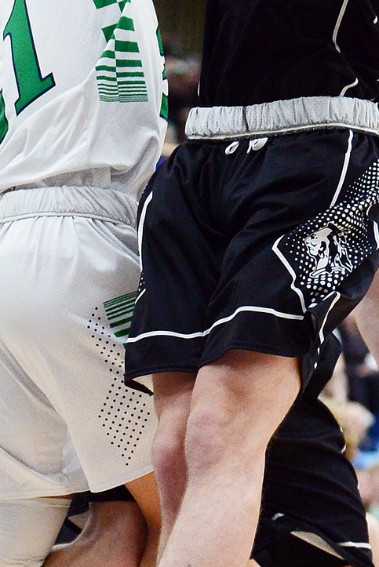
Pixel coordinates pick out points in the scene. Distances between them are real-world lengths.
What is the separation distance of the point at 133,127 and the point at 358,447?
8.50 m

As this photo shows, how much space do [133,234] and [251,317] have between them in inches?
32.7

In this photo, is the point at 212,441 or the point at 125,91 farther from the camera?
the point at 125,91

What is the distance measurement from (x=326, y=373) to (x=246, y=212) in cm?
45

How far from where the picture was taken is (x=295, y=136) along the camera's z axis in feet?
12.1

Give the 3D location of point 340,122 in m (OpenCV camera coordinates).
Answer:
(0.32, -0.34, 3.71)

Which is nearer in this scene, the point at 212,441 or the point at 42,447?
the point at 212,441

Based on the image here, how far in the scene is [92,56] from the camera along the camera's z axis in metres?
4.30

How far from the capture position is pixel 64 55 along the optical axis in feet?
14.1

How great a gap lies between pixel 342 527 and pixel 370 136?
1.00 meters

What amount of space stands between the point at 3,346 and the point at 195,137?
77 centimetres

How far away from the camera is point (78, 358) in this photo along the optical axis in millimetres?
4075

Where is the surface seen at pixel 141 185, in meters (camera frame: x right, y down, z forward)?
(-0.12, -0.24, 4.34)

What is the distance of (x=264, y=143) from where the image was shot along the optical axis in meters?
3.71

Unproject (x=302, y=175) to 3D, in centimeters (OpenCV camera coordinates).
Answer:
(23, -22, 364)

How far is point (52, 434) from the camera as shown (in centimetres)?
429

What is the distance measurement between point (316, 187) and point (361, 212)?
0.12 meters

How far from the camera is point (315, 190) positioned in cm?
363

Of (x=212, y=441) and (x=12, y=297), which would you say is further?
(x=12, y=297)

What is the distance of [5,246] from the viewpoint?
423 centimetres

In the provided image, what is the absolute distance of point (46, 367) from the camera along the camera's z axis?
412 centimetres
